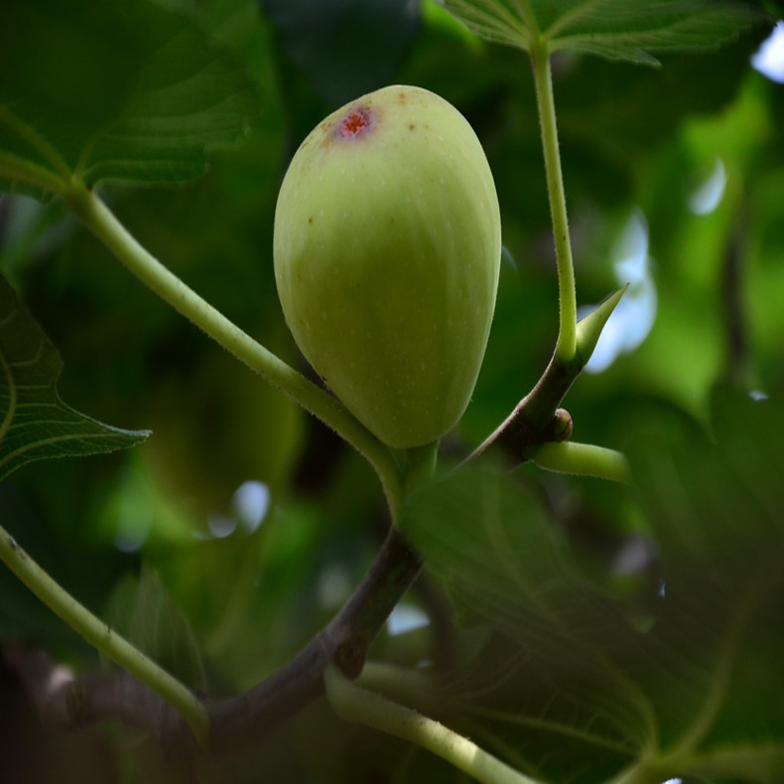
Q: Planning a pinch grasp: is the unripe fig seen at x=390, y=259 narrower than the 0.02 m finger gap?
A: No
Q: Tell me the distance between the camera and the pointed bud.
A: It's about 0.270 m away.
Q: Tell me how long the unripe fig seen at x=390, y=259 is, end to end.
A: About 0.058 m, I think.
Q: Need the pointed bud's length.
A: I'd guess 0.015 m.
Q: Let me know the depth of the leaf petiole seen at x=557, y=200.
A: About 0.271 m.
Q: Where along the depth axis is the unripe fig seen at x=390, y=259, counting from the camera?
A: About 0.254 m from the camera.
